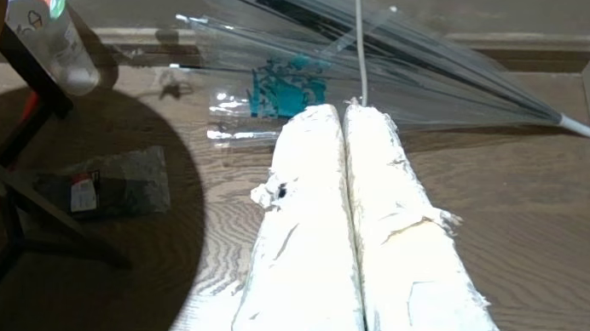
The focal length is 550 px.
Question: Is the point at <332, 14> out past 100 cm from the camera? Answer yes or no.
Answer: No.

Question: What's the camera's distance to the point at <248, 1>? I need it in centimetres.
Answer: Roughly 65.5 cm.

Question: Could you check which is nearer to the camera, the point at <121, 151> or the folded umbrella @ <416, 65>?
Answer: The folded umbrella @ <416, 65>.

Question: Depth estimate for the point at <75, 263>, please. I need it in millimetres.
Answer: Roughly 766 mm.

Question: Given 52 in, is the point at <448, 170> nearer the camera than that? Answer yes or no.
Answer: Yes.

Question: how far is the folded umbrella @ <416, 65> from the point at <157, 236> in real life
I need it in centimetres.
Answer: Roughly 42.8 cm.

